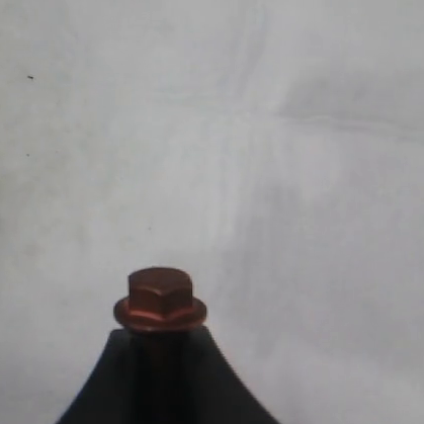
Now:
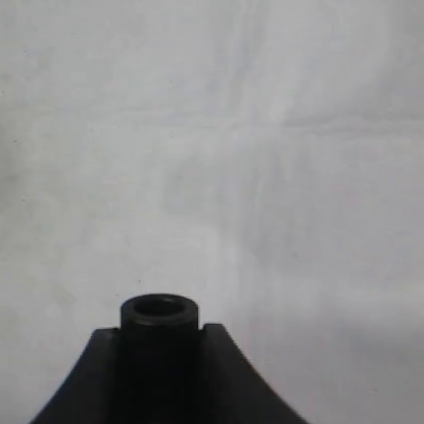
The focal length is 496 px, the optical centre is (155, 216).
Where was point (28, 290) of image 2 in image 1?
[50, 228]
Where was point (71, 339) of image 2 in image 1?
[83, 273]
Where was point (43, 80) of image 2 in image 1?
[85, 59]
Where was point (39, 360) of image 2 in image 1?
[52, 290]
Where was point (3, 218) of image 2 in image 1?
[37, 165]
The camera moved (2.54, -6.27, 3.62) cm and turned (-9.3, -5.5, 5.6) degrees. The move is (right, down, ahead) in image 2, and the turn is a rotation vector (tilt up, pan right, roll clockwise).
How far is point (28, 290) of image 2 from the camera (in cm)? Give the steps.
In image 1: (50, 228)
Lens distortion: small
Corrected for the turn = (50, 228) rotated by (9.3, 5.5, -5.6) degrees = (96, 155)
Parallax in y = 155 - 290 = -135 px
Pixels from centre = 155 - 216 = -61 px
Depth = (focal length * move down - pixels from centre * move ahead) / parallax = (496 * (-6.27) - (-61) * 3.62) / (-135) = (-3109.92 - (-220.82)) / (-135) = -2889.1 / (-135) = 21.4 cm
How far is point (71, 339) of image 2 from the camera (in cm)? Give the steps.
In image 1: (83, 273)
Lens distortion: small
Corrected for the turn = (83, 273) rotated by (9.3, 5.5, -5.6) degrees = (133, 196)
Parallax in y = 196 - 339 = -143 px
Pixels from centre = 196 - 216 = -20 px
Depth = (focal length * move down - pixels from centre * move ahead) / parallax = (496 * (-6.27) - (-20) * 3.62) / (-143) = (-3109.92 - (-72.4)) / (-143) = -3037.52 / (-143) = 21.2 cm
